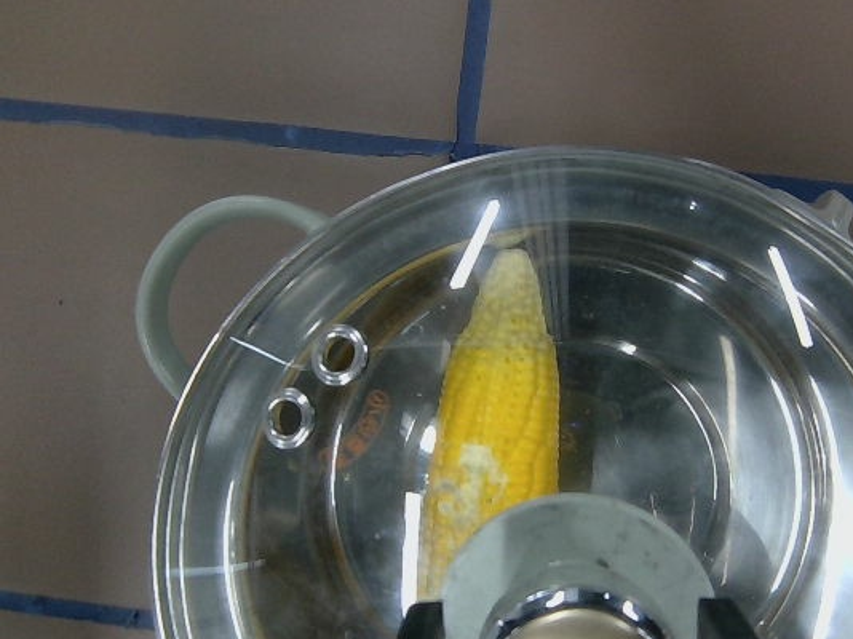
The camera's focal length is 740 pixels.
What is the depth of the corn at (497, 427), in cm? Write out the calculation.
Real size ≈ 4.2 cm
Edge pixels: (438, 418), (557, 437)
Size in pixels = √((557 − 438)² + (437 − 418)²) = 121 px
Depth = focal length × real size ÷ size in pixels = 740 × 4.2 ÷ 121 = 25.7 cm
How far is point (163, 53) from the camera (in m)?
0.334
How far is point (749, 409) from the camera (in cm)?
28.4
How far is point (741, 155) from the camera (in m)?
0.326
